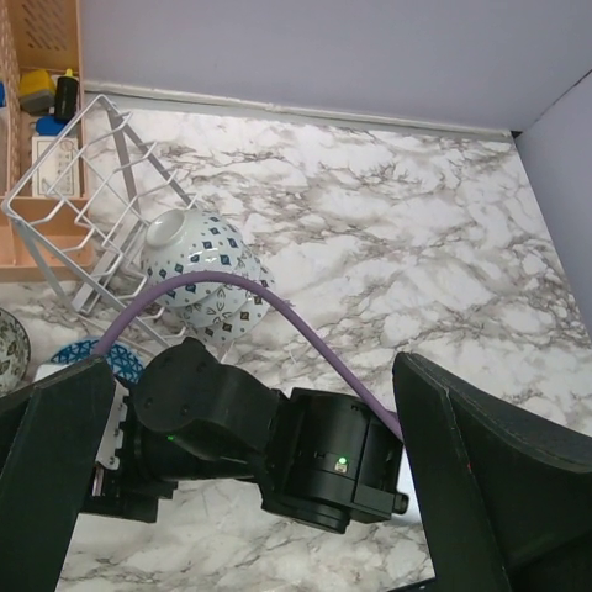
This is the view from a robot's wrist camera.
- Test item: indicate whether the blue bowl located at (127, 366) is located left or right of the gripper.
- left
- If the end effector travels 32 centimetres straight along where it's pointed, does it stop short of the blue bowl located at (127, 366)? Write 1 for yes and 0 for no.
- 0
